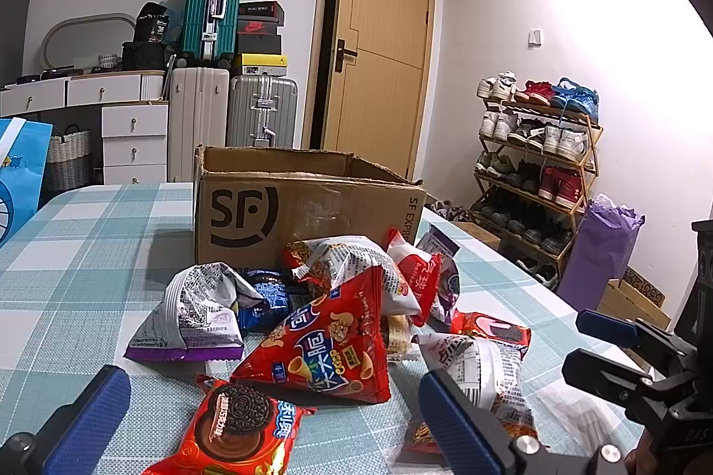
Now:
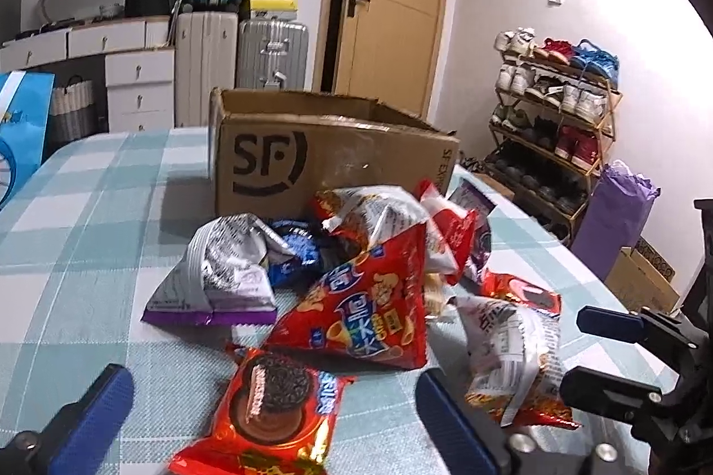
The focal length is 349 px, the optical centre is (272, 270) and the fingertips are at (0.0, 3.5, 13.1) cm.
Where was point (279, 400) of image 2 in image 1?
[241, 423]
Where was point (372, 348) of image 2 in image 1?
[332, 382]
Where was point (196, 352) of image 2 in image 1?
[172, 385]
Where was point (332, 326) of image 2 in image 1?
[292, 360]
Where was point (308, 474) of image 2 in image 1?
out of view
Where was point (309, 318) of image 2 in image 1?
[271, 354]
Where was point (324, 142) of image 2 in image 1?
[294, 196]
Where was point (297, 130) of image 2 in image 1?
[269, 186]
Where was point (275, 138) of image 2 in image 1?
[249, 193]
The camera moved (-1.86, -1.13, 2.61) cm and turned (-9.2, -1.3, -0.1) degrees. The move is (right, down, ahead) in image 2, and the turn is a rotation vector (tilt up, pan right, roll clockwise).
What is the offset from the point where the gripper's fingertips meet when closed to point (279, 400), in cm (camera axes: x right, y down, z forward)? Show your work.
Match in image 1: (241, 423)
Lens distortion: too large to triangulate
Depth ≈ 17.9 cm
Right of the camera ≈ 0.4 cm
Down from the camera ≈ 7.0 cm
From the fingertips = (right, down, depth) − fingertips = (0.4, 7.0, 17.9) − (0.0, 3.5, 13.1) = (0.4, 3.5, 4.8) cm
Would the fingertips close on that exact spot? no
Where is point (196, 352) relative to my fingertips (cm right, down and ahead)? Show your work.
Match in image 1: (172, 385)
Lens distortion: too large to triangulate
Depth ≈ 25.4 cm
Right of the camera ≈ -5.8 cm
Down from the camera ≈ 6.2 cm
From the fingertips = (right, down, depth) − fingertips = (-5.8, 6.2, 25.4) − (0.0, 3.5, 13.1) = (-5.8, 2.7, 12.3) cm
Would the fingertips close on that exact spot? no
